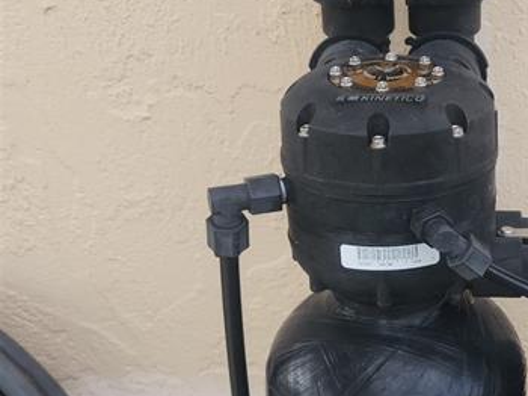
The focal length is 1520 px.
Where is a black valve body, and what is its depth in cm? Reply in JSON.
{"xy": [388, 168], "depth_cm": 110.6}
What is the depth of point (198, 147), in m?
1.483
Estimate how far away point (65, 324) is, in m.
1.565
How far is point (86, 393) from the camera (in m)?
1.593
